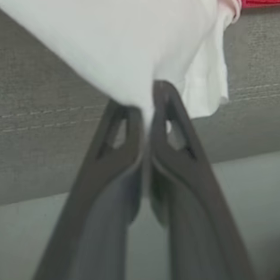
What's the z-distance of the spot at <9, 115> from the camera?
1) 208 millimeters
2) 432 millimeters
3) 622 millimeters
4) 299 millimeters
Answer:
1)
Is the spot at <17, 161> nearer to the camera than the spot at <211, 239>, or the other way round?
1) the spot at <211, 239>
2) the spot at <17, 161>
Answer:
1)
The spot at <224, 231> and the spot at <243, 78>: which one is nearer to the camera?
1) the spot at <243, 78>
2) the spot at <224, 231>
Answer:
2)
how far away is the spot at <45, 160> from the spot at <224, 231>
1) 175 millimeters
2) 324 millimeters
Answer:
1)
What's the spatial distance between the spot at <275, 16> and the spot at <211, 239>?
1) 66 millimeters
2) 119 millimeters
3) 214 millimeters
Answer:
3)
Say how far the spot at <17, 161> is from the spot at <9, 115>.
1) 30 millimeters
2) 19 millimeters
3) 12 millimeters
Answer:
1)
